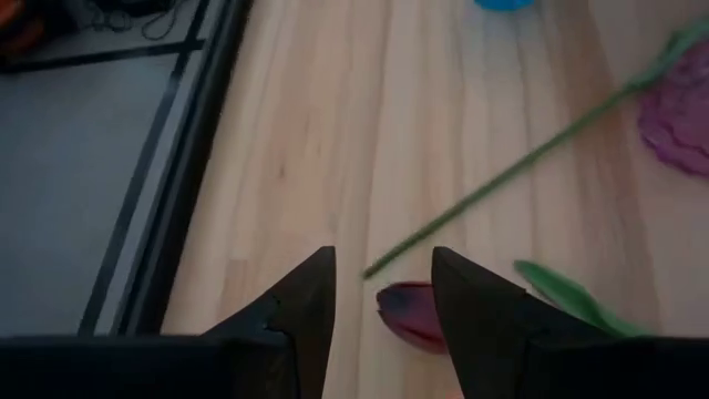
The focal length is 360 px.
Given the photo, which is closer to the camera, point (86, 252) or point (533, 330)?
point (533, 330)

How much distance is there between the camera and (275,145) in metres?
0.262

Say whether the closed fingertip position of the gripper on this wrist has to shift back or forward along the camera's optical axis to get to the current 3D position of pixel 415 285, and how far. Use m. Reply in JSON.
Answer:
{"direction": "forward", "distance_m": 0.069}

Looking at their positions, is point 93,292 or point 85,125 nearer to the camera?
point 93,292

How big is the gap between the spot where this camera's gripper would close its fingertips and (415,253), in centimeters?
10.1

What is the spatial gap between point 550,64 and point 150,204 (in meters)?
0.283

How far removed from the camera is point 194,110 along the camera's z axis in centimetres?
27.4

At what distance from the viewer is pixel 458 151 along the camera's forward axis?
224 mm

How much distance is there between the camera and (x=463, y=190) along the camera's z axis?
8.42 inches

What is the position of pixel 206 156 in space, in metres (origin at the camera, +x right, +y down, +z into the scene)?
(-0.115, -0.035, 0.273)

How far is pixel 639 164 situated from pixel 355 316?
17.7cm

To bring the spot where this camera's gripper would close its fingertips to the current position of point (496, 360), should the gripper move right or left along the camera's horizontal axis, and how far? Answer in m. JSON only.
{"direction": "right", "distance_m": 0.017}

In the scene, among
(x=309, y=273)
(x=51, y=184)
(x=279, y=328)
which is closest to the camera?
(x=279, y=328)

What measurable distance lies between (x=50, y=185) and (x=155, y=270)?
1.816 metres

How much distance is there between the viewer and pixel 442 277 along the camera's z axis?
3.81 inches

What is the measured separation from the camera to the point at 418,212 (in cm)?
21.6

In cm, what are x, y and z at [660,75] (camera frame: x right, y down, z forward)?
(17.6, -7.3, 20.5)

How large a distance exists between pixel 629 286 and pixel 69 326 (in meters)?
1.636

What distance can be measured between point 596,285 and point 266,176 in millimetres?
208

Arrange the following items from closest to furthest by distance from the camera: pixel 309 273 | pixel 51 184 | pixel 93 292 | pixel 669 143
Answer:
pixel 309 273, pixel 669 143, pixel 93 292, pixel 51 184

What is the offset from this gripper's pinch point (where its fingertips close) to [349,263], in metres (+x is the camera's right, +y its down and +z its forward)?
(-0.014, 0.017, 0.105)

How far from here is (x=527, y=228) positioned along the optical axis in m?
0.196

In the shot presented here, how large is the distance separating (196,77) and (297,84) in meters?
0.082

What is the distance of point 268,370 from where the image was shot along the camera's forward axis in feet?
0.149

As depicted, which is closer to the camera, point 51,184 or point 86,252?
point 86,252

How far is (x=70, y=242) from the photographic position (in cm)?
141.2

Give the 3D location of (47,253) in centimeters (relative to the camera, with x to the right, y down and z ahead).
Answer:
(-123.9, 20.1, 142.0)
